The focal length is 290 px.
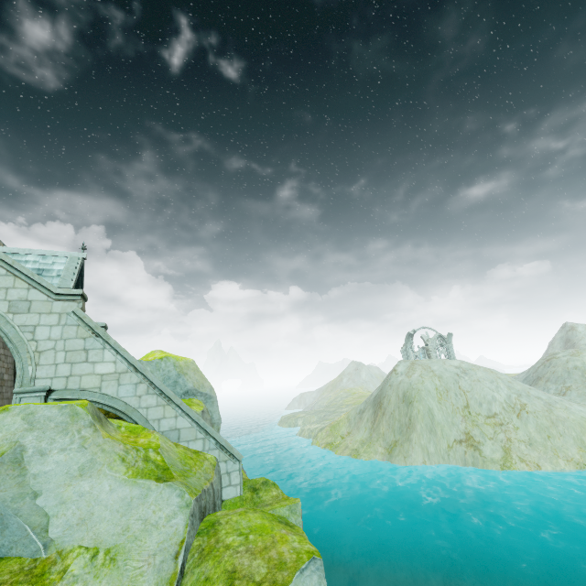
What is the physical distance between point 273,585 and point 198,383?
954cm

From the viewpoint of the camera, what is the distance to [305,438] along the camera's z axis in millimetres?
41500

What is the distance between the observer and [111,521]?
5.82 m

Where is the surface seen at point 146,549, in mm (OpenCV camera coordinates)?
(-2831, 4948, 5645)

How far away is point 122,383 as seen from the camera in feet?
29.9

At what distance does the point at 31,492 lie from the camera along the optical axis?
18.9 feet

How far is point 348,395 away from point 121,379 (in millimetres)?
61610

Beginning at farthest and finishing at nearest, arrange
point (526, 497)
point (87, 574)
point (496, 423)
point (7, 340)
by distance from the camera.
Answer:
point (496, 423) → point (526, 497) → point (7, 340) → point (87, 574)

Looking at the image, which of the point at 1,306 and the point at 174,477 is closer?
the point at 174,477

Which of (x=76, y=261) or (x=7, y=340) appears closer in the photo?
(x=7, y=340)

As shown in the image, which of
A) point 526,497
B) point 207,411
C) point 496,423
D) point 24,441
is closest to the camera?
point 24,441

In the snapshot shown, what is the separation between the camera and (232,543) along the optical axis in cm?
623

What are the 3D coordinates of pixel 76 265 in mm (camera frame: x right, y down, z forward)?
(-14319, -1786, 19375)

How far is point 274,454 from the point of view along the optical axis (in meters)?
43.4

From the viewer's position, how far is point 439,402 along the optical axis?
2698 cm

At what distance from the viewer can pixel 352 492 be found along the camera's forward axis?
82.9ft

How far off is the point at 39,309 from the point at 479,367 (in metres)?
33.6

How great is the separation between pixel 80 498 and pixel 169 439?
2.86 m

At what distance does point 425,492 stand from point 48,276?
3105 centimetres

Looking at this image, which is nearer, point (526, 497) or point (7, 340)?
point (7, 340)

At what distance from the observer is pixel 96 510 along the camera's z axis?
587 cm

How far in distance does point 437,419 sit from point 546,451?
7.44 m

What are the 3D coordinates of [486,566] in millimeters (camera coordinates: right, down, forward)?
(11350, 16018, 17172)
